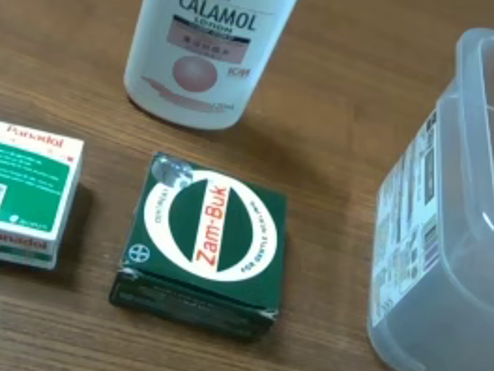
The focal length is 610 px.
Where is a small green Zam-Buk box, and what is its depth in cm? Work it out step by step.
Pixel: (204, 253)
Edge pixels: (132, 227), (281, 272)
Size in the image = √((281 - 132)² + (272 - 227)²) = 156 px
Physical size ≈ 6.0 cm
Distance from the camera = focal length × physical size / size in the image = 610 × 6.0 / 156 = 23.5 cm
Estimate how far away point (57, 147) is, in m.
0.239
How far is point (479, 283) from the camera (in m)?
0.198
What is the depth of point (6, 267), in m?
0.231
